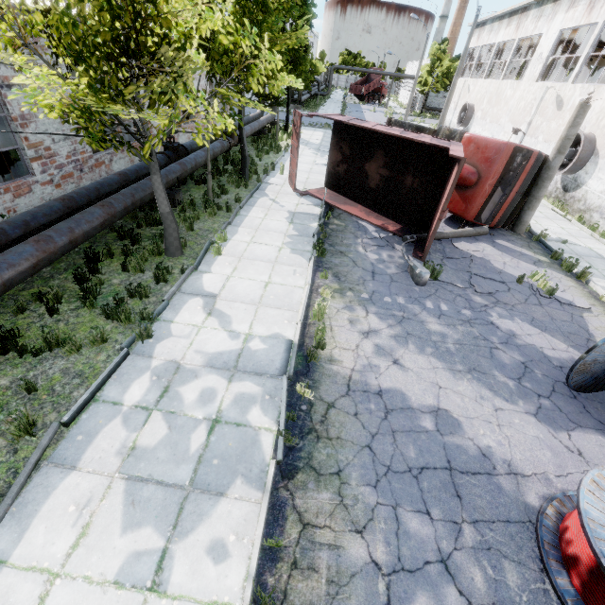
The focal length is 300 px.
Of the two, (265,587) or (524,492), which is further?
(524,492)

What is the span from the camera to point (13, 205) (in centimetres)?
854

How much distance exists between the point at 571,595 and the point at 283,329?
5.48 metres

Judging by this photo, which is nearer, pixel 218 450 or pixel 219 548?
pixel 219 548

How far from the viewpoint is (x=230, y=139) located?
51.0 ft

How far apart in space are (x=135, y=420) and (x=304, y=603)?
3.28 m

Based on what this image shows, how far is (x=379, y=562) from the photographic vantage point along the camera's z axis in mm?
3607

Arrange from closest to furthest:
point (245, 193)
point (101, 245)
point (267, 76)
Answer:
point (267, 76) < point (101, 245) < point (245, 193)

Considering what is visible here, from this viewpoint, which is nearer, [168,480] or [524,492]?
[168,480]

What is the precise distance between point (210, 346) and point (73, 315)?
3.00 m

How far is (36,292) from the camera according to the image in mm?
6688

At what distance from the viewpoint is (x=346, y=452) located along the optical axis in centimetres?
461

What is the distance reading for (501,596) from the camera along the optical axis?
349 cm

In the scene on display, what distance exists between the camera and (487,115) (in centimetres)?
2623

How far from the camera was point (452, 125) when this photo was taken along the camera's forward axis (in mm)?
34031

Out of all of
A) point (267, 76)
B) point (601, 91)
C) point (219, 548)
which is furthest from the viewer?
point (601, 91)

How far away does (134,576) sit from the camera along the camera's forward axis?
10.8ft

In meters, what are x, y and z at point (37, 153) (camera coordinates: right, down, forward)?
(-7.87, -4.42, 8.98)

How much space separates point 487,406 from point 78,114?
10.2 metres

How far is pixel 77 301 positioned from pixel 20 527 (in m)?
4.39

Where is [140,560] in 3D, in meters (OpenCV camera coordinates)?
(-1.82, 2.90, 3.40)

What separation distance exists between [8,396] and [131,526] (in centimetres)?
304

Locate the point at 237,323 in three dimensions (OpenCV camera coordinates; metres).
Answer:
(-1.41, 0.46, 6.59)
